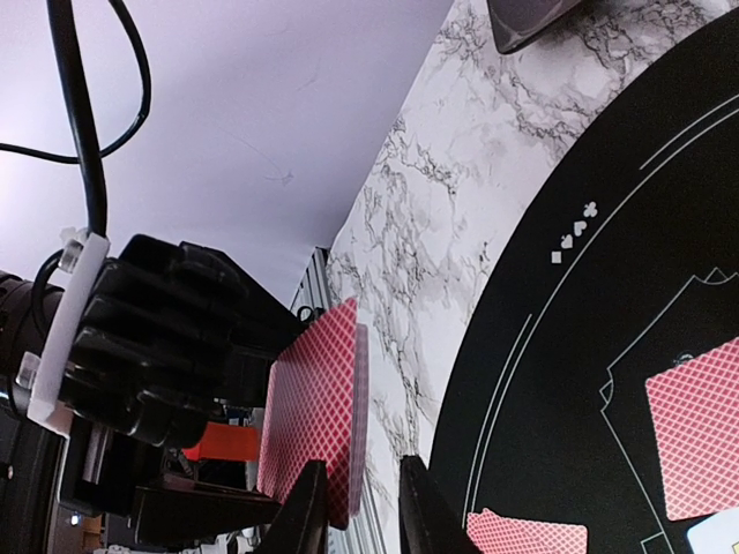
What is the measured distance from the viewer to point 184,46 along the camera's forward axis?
39.0cm

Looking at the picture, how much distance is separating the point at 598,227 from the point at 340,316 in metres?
0.144

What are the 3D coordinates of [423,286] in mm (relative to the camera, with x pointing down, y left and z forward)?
(11, -52, 324)

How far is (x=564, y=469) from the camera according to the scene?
0.162m

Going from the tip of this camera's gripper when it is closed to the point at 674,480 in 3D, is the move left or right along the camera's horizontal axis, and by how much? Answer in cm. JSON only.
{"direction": "right", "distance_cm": 12.5}

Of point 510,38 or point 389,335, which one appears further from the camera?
point 389,335

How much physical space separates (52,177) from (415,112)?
1.699 ft

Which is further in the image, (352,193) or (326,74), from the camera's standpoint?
(352,193)

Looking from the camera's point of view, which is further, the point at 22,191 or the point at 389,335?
the point at 22,191

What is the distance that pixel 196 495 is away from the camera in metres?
0.108

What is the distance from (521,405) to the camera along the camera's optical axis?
200mm

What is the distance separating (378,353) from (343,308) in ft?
0.860

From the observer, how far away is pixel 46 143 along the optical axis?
0.420 metres

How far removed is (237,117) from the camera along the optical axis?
18.53 inches

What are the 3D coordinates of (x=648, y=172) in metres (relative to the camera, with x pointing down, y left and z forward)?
(-0.048, -0.138, 0.152)

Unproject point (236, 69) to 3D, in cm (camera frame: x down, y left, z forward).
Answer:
(-24.8, 15.1, 42.6)

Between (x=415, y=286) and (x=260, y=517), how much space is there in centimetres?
24.4

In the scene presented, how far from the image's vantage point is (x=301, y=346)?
0.145 metres

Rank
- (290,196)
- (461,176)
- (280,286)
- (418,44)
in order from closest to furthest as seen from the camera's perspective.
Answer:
(461,176), (418,44), (290,196), (280,286)

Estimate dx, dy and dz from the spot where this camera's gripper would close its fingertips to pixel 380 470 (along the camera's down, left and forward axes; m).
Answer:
(0.119, -0.017, 0.224)

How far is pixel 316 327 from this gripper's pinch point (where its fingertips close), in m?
0.054

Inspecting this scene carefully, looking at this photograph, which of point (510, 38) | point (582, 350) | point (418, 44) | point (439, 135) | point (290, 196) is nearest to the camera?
point (582, 350)

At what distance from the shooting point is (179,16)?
0.363 meters

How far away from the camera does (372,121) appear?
505mm

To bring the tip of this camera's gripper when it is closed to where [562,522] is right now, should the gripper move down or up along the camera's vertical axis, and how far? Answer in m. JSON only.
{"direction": "down", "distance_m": 0.070}

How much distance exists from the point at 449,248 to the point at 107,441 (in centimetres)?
25.9

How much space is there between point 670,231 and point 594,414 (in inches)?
3.58
